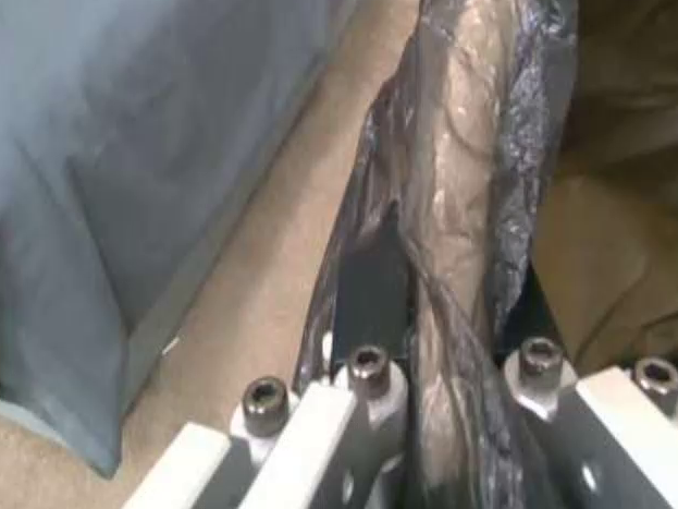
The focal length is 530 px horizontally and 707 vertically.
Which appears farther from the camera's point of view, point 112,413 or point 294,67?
point 294,67

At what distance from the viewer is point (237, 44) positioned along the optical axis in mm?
588

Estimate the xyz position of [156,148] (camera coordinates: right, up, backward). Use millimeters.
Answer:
(-166, 72, -501)

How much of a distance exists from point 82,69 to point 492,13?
0.401 m

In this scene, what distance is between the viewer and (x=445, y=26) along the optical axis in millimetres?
136

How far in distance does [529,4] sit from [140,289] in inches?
17.59

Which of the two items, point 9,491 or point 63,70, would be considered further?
point 9,491

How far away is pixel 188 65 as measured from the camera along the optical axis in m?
0.525

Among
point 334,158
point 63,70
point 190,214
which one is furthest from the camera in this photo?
point 334,158

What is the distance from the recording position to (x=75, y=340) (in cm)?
43.9

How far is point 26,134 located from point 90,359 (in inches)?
5.46

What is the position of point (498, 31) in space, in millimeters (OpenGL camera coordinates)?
(40, 42, -131)

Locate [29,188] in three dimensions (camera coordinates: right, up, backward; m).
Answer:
(-0.221, 0.036, -0.401)

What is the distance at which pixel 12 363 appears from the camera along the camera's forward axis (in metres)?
0.414

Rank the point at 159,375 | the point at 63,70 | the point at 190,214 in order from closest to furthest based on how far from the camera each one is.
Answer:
the point at 63,70
the point at 190,214
the point at 159,375

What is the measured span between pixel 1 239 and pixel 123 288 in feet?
0.365

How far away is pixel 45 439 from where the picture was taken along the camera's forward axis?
63.9 cm

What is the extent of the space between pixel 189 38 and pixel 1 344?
25.5cm

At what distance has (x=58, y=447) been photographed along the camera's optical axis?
632 mm

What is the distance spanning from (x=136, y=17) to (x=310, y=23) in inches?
10.95

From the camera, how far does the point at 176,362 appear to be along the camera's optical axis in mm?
663

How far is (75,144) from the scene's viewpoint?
42.8 cm
